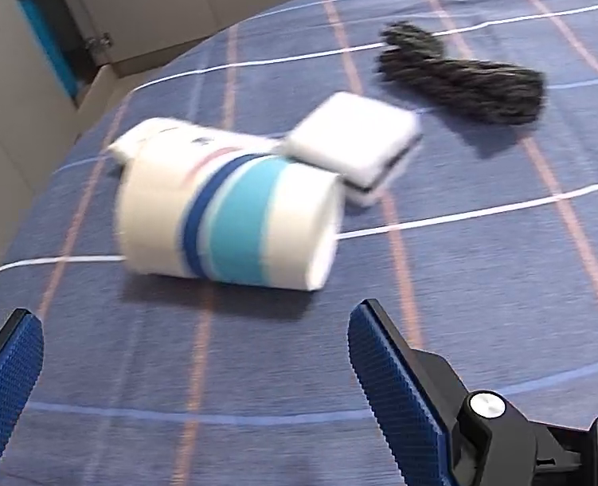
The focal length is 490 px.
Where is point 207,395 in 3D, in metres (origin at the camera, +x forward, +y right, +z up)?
(0.196, -0.036, -0.064)

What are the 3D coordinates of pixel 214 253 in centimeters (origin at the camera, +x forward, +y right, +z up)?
(20.4, -3.5, -0.5)

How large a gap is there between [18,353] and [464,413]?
0.091 m

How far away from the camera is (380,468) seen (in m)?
0.166

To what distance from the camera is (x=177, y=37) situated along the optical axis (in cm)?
170.7

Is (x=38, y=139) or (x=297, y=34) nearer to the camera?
(x=297, y=34)

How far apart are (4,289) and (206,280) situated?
0.417ft

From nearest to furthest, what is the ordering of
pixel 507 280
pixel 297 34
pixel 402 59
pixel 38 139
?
1. pixel 507 280
2. pixel 402 59
3. pixel 297 34
4. pixel 38 139

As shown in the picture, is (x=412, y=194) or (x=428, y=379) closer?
(x=428, y=379)

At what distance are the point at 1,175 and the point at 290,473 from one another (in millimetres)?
1152

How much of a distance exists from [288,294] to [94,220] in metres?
0.134

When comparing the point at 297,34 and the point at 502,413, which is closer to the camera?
the point at 502,413

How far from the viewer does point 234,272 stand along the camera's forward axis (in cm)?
20.8

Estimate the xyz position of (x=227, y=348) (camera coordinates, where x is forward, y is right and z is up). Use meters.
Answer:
(0.212, -0.030, -0.047)

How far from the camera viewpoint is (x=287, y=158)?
0.901ft

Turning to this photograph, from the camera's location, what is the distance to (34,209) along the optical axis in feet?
0.986

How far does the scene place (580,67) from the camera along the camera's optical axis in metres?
0.291

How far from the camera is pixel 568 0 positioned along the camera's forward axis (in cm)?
34.5

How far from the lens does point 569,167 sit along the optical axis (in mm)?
240

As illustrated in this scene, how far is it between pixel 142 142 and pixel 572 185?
256mm

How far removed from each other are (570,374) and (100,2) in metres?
1.869

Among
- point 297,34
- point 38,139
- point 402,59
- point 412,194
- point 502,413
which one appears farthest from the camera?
point 38,139

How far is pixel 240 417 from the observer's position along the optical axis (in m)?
0.188
